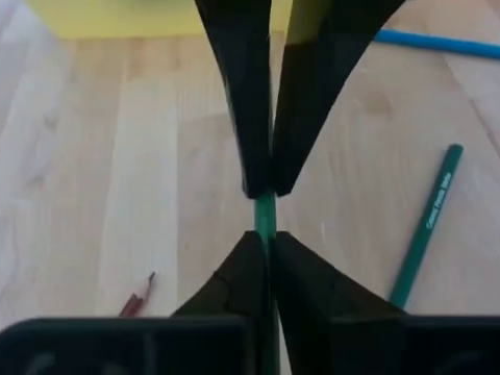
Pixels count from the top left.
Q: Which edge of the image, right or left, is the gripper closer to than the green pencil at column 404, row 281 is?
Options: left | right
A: left
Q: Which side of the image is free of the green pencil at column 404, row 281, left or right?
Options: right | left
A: left
